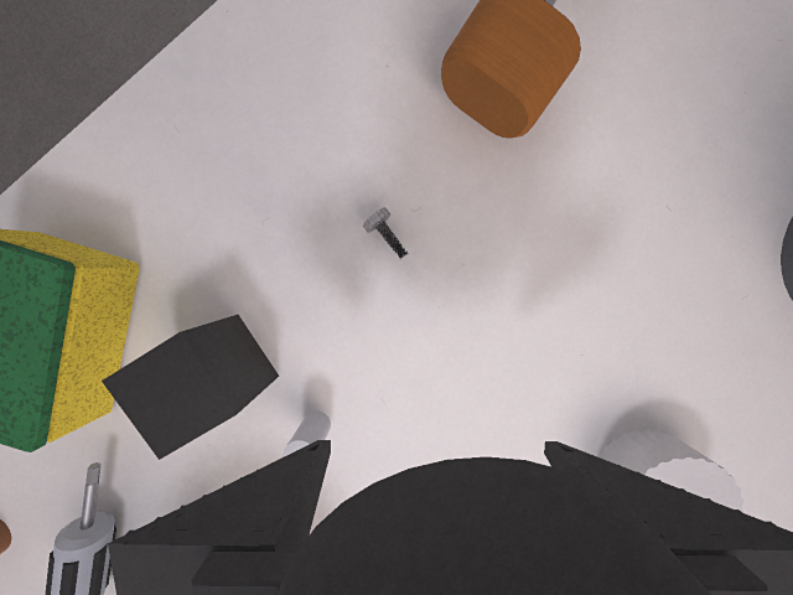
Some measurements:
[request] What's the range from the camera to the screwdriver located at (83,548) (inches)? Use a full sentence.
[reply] Looking through the camera, the screwdriver located at (83,548) is about 5.9 in away.
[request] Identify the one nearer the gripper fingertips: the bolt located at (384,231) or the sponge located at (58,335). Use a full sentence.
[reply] Between the bolt located at (384,231) and the sponge located at (58,335), the end effector is closest to the bolt.
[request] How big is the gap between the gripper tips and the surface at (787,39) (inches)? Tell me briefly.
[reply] Distance from the fingertips to the surface at (787,39): 9.4 in.
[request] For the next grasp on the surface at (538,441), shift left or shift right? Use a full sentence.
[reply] To line up with the surface at (538,441), the gripper must shift right.
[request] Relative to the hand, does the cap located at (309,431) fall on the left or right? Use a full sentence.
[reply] The cap located at (309,431) is positioned to the gripper's left.
